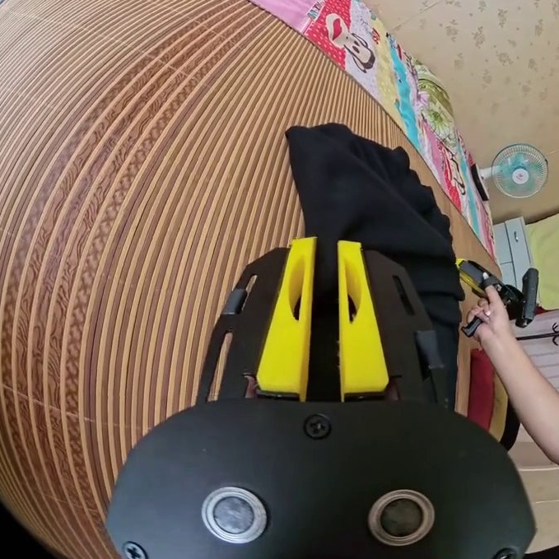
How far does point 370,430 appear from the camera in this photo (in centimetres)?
4.8

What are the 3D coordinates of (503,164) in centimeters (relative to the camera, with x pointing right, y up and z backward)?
(134.9, 67.7, -84.9)

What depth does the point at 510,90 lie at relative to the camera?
0.54 meters

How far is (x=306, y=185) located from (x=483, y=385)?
2.446ft

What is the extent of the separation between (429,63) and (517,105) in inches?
26.22

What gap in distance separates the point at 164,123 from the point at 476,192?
1543 millimetres

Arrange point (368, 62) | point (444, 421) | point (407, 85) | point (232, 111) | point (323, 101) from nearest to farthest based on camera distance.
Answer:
point (444, 421) < point (232, 111) < point (323, 101) < point (368, 62) < point (407, 85)

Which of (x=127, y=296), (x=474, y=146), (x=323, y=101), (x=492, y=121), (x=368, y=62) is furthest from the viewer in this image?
(x=474, y=146)

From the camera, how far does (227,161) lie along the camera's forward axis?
0.614 ft

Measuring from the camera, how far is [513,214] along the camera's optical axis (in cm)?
152.9

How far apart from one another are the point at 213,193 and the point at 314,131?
137 mm

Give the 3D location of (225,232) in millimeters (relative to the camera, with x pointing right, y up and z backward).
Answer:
(-44, 36, -182)

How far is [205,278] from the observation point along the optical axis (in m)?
0.17

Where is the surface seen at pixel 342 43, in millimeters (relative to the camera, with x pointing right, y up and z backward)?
(116, 555, -350)

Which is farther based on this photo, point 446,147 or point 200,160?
point 446,147

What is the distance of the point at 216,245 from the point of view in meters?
0.18

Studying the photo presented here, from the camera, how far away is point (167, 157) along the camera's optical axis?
0.16 m

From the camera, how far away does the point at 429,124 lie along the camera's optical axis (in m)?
0.65

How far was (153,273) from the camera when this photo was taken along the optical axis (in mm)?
153

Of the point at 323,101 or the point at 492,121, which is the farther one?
the point at 492,121

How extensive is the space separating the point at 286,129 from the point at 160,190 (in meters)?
0.15

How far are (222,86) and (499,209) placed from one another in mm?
2654
